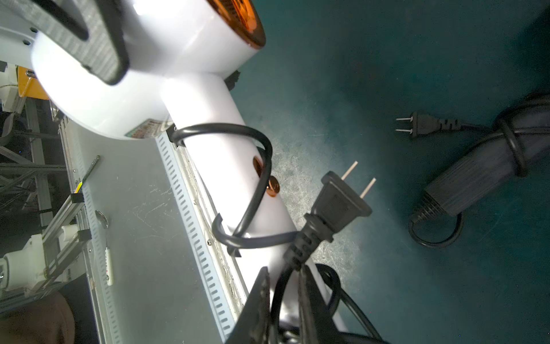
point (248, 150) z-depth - 10.2 centimetres.
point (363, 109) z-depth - 24.9 centimetres.
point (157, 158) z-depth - 44.7 centimetres.
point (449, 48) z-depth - 21.2 centimetres.
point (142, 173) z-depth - 47.1 centimetres.
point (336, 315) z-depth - 11.4 centimetres.
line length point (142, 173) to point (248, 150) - 49.1 centimetres.
